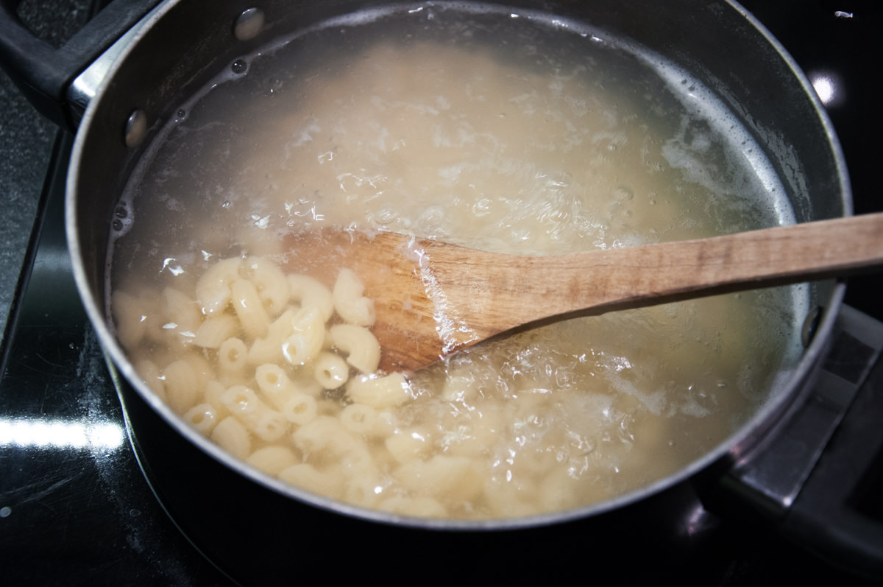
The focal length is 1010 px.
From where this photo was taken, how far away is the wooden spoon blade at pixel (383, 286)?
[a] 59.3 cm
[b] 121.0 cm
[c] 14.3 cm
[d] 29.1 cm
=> [d] 29.1 cm
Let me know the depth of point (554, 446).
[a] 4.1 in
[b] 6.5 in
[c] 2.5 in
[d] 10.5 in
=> [d] 10.5 in
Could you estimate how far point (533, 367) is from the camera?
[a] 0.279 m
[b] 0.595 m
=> [a] 0.279 m
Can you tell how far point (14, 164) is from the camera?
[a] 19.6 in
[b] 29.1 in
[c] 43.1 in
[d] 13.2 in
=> [d] 13.2 in
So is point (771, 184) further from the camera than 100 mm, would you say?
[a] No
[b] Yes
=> [b] Yes
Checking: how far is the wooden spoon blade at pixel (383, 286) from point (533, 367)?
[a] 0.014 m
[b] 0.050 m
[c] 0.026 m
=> [b] 0.050 m
